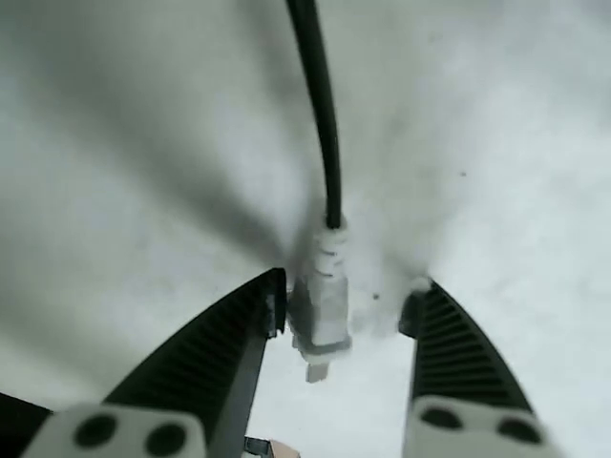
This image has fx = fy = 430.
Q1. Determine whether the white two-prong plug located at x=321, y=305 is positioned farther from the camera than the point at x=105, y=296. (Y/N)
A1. N

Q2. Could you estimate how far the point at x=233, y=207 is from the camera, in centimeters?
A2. The camera is 10.8 centimetres from the point at x=233, y=207.

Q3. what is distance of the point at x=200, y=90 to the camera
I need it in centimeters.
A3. I'd estimate 8.6 centimetres.

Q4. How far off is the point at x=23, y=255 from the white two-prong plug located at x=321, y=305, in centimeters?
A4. 9.6 centimetres or so.

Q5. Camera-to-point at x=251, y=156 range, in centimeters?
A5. Its depth is about 9.6 centimetres.

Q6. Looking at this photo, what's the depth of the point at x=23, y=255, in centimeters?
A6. Around 13.4 centimetres.

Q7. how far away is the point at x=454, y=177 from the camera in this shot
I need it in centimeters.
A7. 9.2 centimetres, roughly.

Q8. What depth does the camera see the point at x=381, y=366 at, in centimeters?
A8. It's about 15.0 centimetres away.

